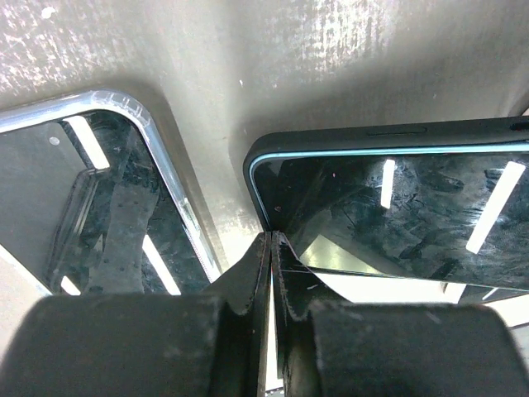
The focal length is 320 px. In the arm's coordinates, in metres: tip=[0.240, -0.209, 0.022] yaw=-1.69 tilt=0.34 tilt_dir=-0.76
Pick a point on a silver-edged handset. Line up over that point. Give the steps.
Silver-edged handset: at (169, 178)
Where the gripper would land: (266, 226)
Gap right in the image ≈ -0.039 m
Gap up in the image ≈ 0.039 m
Image right, in the arm's axes = (cos(yaw), sin(yaw)) = (cos(-1.69), sin(-1.69)) = (-0.119, -0.993)
Image up, in the arm's axes = (-sin(yaw), cos(yaw)) = (0.993, -0.119)
Move = gap right × image right + gap up × image up = -0.039 × (-0.119, -0.993) + 0.039 × (0.993, -0.119) = (0.043, 0.034) m
Target = tip + move = (0.240, -0.209) + (0.043, 0.034) = (0.283, -0.175) m
Length of the move = √(0.043² + 0.034²) = 0.055 m
Already lined up (within 0.02 m)? 0.055 ≥ 0.02, so no
